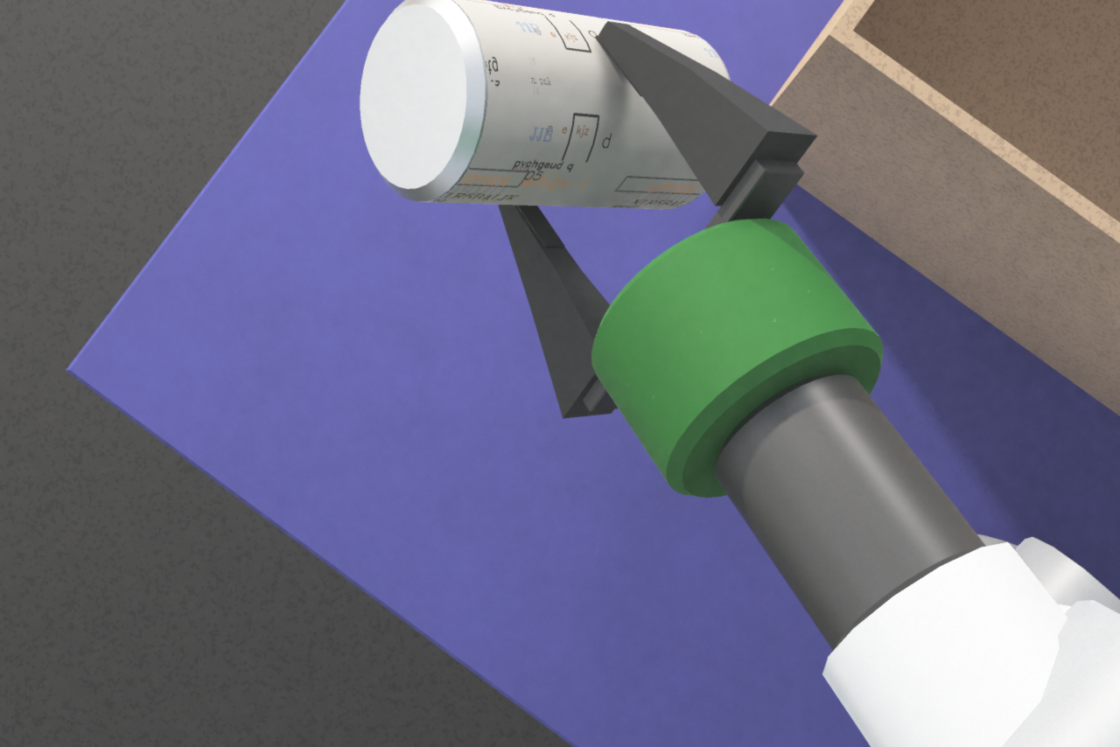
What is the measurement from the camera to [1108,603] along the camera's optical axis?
60.6 cm

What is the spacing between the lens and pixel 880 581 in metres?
0.373

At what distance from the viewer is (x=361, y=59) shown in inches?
29.53

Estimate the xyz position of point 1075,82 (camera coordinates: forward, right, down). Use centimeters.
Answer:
(75.6, 27.5, -15.5)

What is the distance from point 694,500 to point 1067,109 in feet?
0.945

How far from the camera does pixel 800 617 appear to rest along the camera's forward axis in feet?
2.453

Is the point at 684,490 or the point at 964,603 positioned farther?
the point at 684,490

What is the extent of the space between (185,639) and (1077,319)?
113.3 centimetres

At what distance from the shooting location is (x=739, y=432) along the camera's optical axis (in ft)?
1.324

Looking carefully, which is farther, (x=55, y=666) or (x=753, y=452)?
(x=55, y=666)

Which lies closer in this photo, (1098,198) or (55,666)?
(1098,198)

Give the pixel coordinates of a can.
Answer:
(517, 110)

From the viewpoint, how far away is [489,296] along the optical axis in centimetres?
74.8

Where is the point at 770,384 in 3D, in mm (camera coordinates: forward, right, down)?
(397, 59, 3)

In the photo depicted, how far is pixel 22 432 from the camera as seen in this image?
153.3 cm

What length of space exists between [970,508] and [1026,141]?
198 millimetres

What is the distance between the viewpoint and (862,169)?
2.156 ft

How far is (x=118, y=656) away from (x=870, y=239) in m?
1.075
